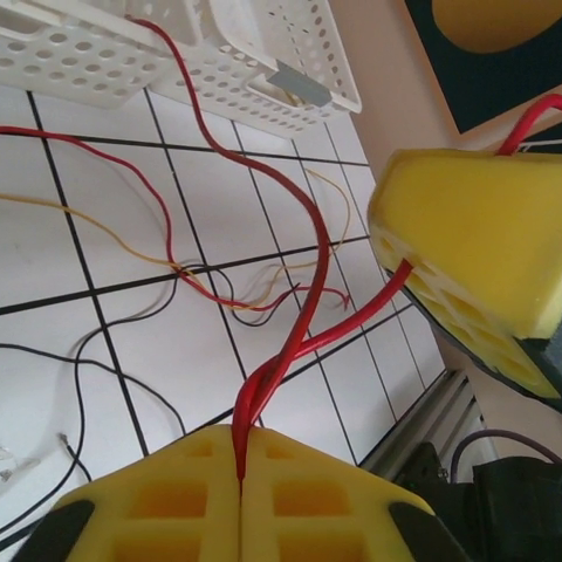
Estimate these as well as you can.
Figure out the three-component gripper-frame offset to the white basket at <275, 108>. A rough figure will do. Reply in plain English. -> 0.04 m to the right, 0.03 m up and 0.37 m forward in the hand's frame.
